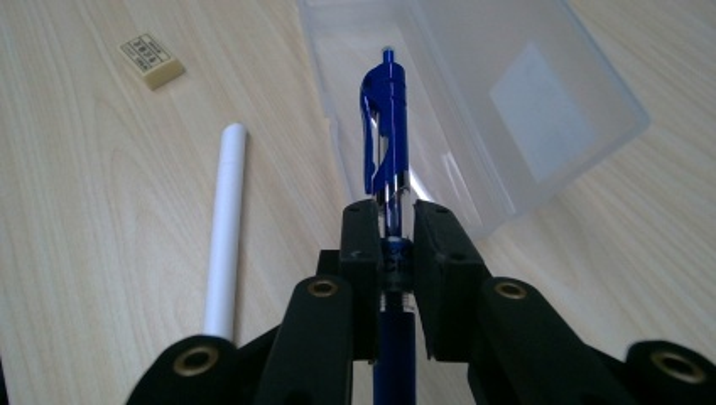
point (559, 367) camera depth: 4.9 centimetres
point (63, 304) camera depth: 16.4 centimetres
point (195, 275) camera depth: 17.3 centimetres
